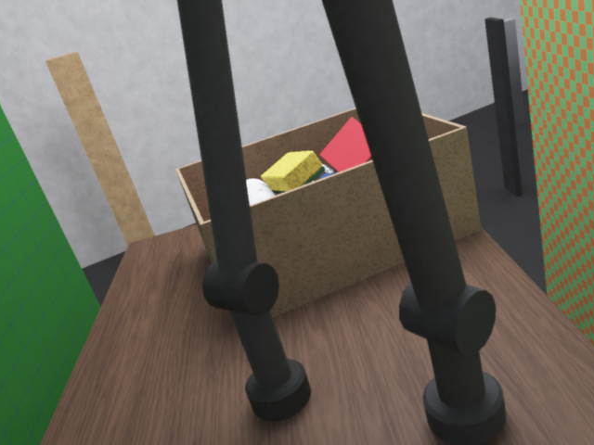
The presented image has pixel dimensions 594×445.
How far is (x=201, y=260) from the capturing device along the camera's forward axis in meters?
1.04

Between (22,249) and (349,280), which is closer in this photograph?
(349,280)

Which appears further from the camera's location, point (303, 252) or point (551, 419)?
point (303, 252)

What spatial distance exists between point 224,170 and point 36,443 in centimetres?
63.4

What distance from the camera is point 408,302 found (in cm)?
49.4

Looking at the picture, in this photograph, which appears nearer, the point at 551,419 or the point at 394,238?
the point at 551,419

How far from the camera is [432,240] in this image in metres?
0.43

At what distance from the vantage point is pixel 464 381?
19.66 inches

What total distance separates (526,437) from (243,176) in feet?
1.18

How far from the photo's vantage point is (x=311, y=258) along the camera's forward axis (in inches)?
31.25

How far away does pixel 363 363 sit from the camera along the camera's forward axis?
2.173 feet

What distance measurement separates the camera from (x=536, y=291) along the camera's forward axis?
2.273ft

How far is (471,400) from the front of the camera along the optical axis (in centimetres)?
51.0

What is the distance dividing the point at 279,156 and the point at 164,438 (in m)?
0.55

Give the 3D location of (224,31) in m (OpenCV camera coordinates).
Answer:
(-0.066, -0.175, 0.521)

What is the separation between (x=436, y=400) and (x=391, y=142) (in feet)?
0.90

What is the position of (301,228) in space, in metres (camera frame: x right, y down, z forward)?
(0.006, 0.008, 0.774)

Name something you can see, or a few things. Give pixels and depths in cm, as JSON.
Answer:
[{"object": "tile", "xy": [347, 147], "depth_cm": 94.5}, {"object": "sponge", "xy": [292, 171], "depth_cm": 86.0}]
